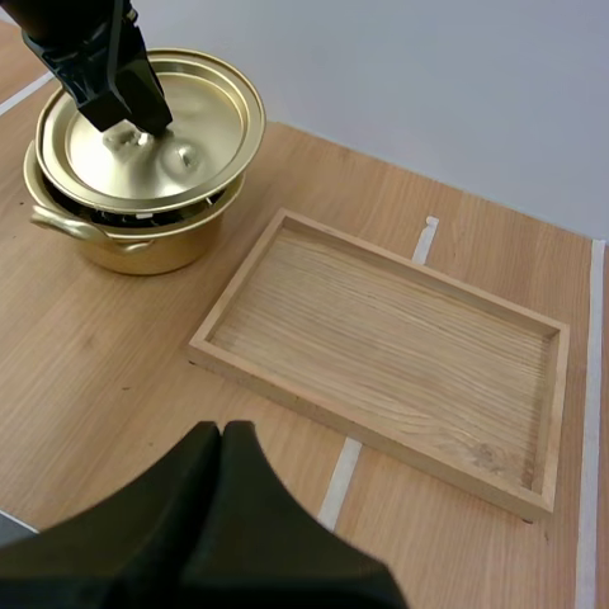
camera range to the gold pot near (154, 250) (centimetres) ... 36.2
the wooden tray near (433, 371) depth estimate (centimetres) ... 37.3
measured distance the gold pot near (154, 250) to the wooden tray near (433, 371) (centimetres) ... 22.8
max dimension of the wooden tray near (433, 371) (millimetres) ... 258
